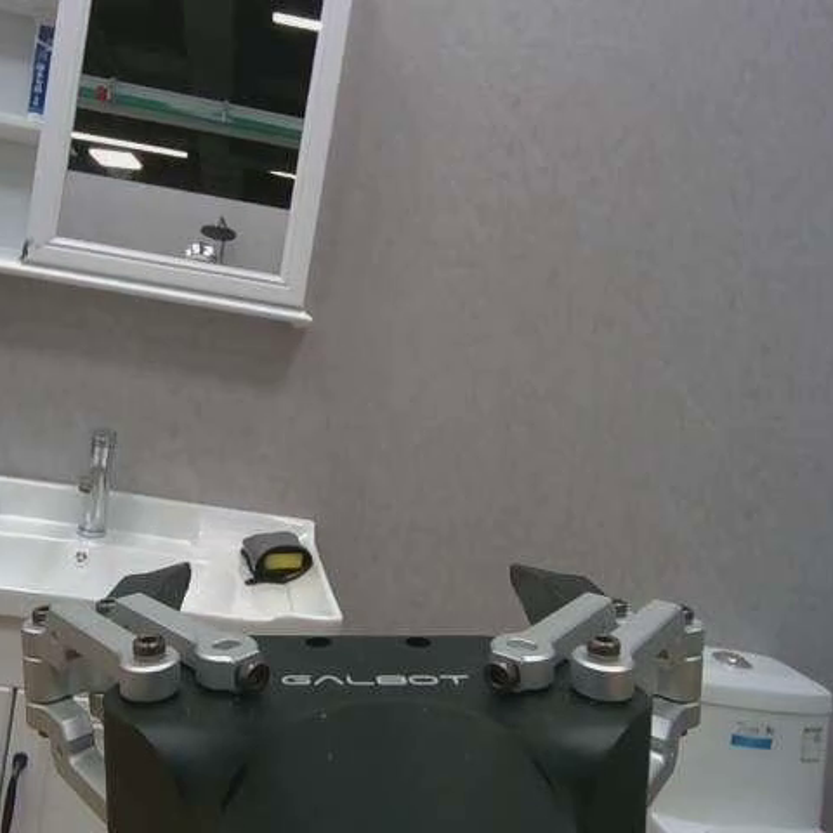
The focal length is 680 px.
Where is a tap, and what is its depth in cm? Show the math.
Pixel: (96, 481)
Edge pixels: (89, 537), (100, 428)
Size in the image = sqrt((100 - 89)^2 + (537 - 428)^2) = 110 px
Actual size: about 20.1 cm
Distance from the camera = focal length * actual size / size in the image = 680 * 20.1 / 110 = 124.3 cm
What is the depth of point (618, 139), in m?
1.318
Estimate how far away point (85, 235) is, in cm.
117.9
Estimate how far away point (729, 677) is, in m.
1.262
